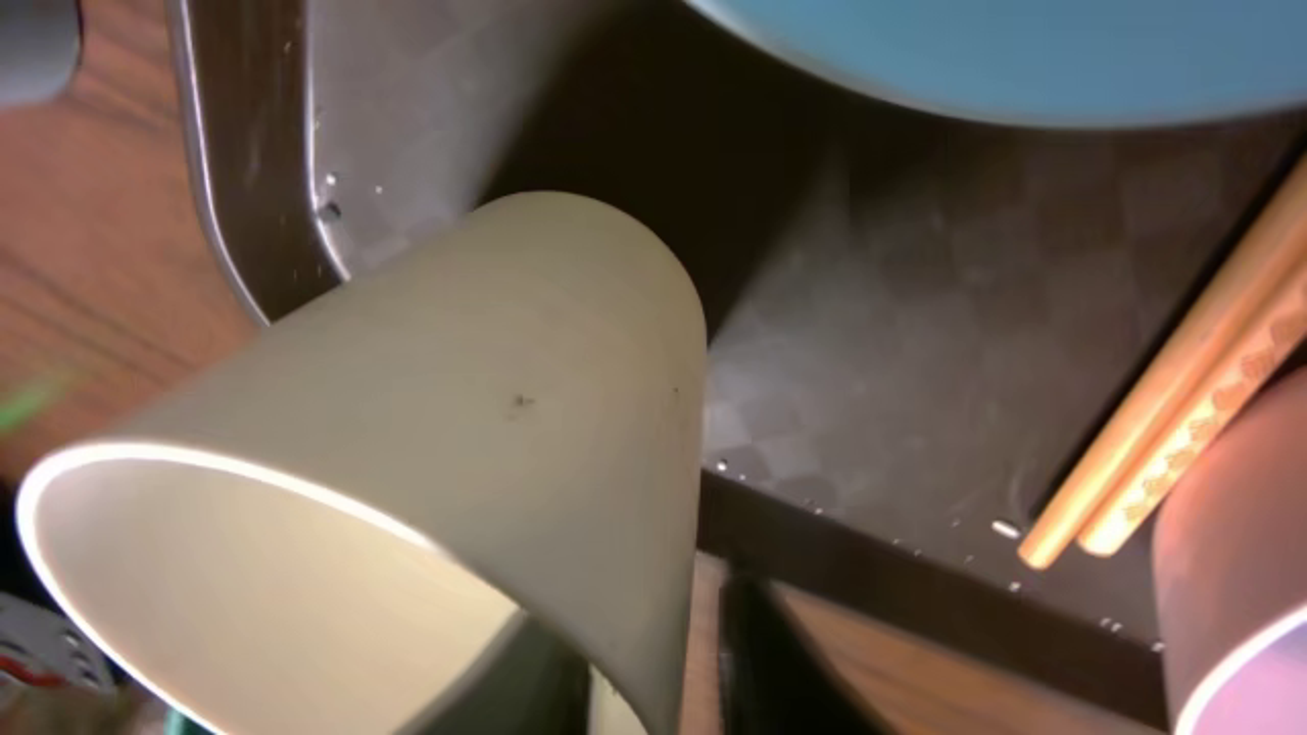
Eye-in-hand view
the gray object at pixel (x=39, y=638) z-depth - 0.259 m
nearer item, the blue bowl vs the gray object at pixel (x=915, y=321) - The blue bowl
